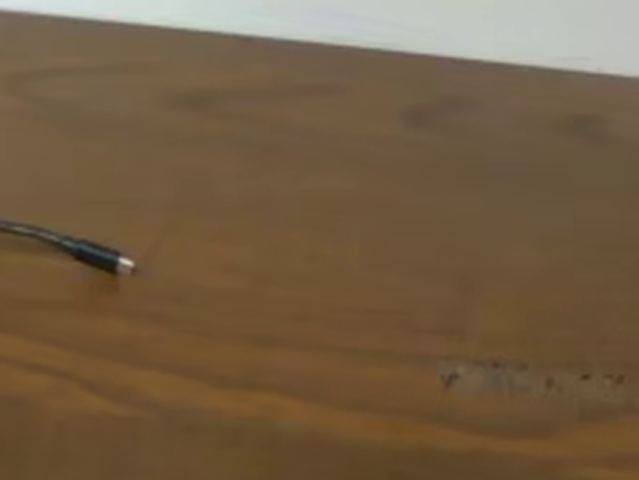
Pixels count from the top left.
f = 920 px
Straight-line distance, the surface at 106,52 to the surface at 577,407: 36.6 cm.
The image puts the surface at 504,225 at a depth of 44.3 cm.
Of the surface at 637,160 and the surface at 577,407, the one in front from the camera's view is the surface at 577,407.
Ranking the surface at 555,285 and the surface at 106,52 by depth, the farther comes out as the surface at 106,52.
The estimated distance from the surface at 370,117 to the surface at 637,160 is 14.8 cm.
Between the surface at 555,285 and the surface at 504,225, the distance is 4.7 cm.
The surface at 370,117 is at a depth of 52.6 cm.
